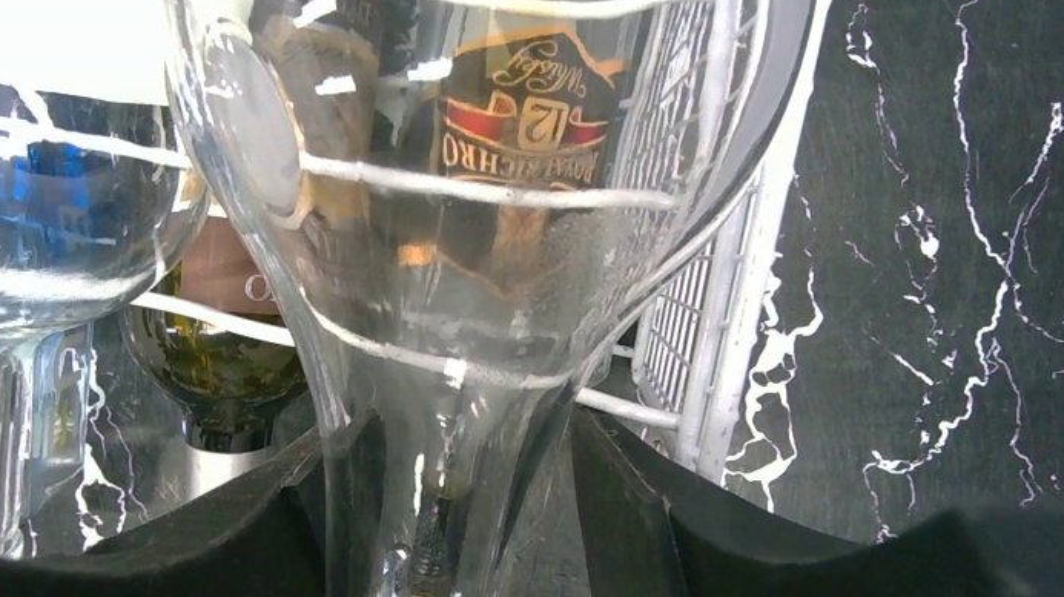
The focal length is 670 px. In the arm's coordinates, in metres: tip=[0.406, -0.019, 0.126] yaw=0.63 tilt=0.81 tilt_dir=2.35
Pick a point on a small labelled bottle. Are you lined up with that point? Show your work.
Small labelled bottle: at (229, 373)
Spot straight below the gripper: (468, 418)
Error right in the image ≈ -0.085 m
Error up in the image ≈ 0.002 m
Image right, in the arm's axes = (cos(yaw), sin(yaw)) = (cos(0.63), sin(0.63)) = (0.808, 0.589)
Image up, in the arm's axes = (-sin(yaw), cos(yaw)) = (-0.589, 0.808)
Move = error right × image right + error up × image up = -0.085 × (0.808, 0.589) + 0.002 × (-0.589, 0.808) = (-0.070, -0.048) m
New position = tip + move = (0.406, -0.019) + (-0.070, -0.048) = (0.336, -0.067) m
Distance to move = √((-0.070)² + (-0.048)²) = 0.085 m
Lined up (within 0.02 m)? 0.085 ≥ 0.02, so no
